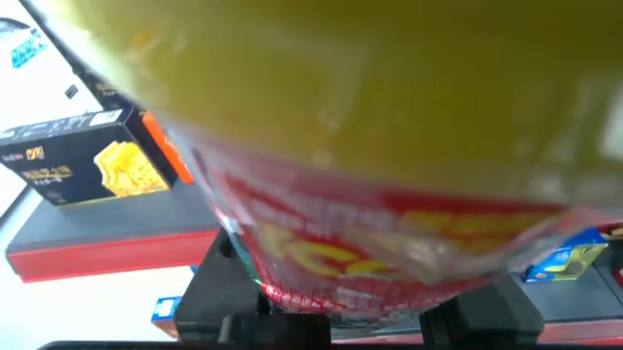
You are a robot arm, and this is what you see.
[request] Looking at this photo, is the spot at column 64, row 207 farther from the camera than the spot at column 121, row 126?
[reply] yes
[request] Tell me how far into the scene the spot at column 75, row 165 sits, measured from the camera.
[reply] 13.8 inches
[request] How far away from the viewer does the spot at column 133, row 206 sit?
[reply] 14.9 inches
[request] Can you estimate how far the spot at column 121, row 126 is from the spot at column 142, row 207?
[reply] 4.0 inches
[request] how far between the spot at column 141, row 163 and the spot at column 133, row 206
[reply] 2.3 inches
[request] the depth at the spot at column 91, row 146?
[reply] 13.2 inches
